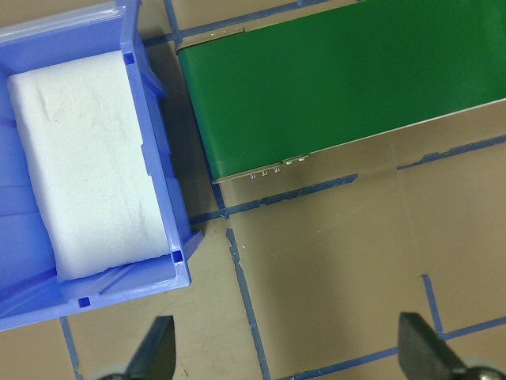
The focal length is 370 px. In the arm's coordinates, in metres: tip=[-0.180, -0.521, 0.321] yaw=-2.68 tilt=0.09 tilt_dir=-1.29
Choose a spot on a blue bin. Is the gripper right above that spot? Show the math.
Blue bin: pixel (32, 296)
Where the gripper would land: (260, 230)
Offset right in the image ≈ -0.253 m
Offset up in the image ≈ -0.060 m
Image right, in the arm's axes = (cos(yaw), sin(yaw)) = (cos(-2.68), sin(-2.68)) = (-0.895, -0.445)
Image up, in the arm's axes = (-sin(yaw), cos(yaw)) = (0.445, -0.895)
Move = offset right × image right + offset up × image up = -0.253 × (-0.895, -0.445) + (-0.060) × (0.445, -0.895) = (0.200, 0.166) m
Target = tip + move = (-0.180, -0.521) + (0.200, 0.166) = (0.020, -0.355) m
Distance to move = √(0.200² + 0.166²) = 0.260 m
Lined up (within 0.02 m)? 0.260 ≥ 0.02, so no
